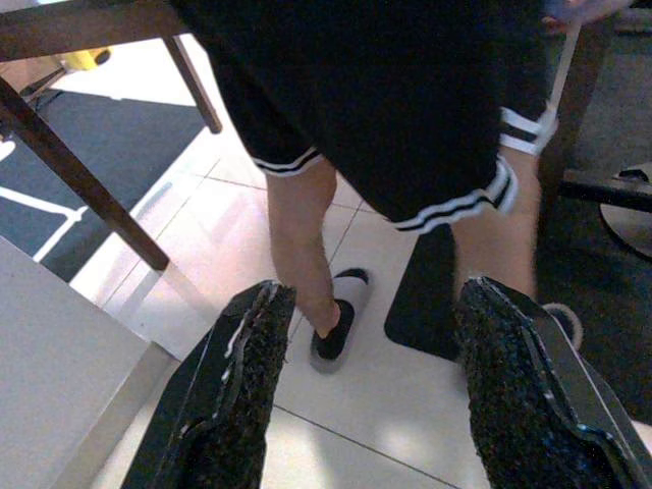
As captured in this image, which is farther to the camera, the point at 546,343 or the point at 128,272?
the point at 128,272

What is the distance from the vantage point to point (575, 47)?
1.716ft

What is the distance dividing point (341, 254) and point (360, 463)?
457 mm

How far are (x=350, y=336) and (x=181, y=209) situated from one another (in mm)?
644

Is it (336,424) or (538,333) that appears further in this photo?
(336,424)

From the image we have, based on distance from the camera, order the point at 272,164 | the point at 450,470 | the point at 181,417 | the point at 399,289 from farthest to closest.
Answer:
the point at 399,289, the point at 450,470, the point at 272,164, the point at 181,417

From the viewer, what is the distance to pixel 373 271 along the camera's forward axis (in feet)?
3.171

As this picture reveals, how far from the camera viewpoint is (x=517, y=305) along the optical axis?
84 mm

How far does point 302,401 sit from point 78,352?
0.427 meters

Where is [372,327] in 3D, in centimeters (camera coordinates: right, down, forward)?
(9.0, 18.2, 88.8)

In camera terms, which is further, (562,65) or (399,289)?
(399,289)

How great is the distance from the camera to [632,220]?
89.0 centimetres

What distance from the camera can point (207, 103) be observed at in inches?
51.20

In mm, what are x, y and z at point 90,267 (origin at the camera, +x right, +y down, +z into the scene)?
(-669, 71, 1151)

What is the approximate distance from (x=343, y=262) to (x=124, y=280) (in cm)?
59.0

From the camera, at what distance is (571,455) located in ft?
0.205

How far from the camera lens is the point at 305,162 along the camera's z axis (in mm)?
490

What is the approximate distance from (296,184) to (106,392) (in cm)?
62.5

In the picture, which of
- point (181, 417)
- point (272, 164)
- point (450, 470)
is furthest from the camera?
point (450, 470)

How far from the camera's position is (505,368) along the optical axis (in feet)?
0.257

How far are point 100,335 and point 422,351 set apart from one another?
2.053 ft

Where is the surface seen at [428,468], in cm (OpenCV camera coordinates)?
(16.9, 39.0, 71.2)

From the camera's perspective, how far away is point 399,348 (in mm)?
850
